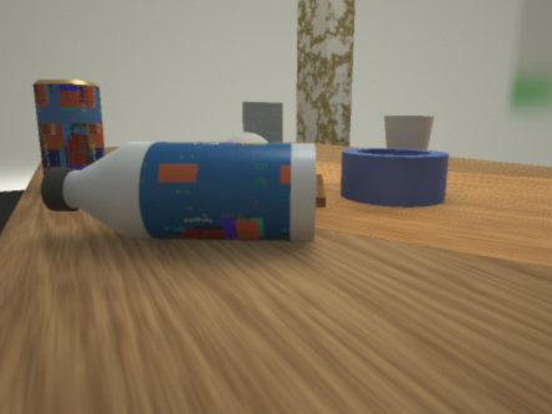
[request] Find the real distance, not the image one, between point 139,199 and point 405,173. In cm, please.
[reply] 24 centimetres
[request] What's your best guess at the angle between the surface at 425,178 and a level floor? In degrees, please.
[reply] 90 deg
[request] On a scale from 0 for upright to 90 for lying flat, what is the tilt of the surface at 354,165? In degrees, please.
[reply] 0 deg
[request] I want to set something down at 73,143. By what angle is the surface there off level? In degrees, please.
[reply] 90 deg
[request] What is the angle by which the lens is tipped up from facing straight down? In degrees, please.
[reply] 77 deg
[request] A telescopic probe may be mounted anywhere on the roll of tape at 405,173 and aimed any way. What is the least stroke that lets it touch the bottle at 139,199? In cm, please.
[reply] 10 centimetres
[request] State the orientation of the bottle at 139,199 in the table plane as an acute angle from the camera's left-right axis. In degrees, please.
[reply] 3 deg
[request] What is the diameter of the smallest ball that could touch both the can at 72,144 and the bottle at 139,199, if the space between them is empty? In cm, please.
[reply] 17 centimetres
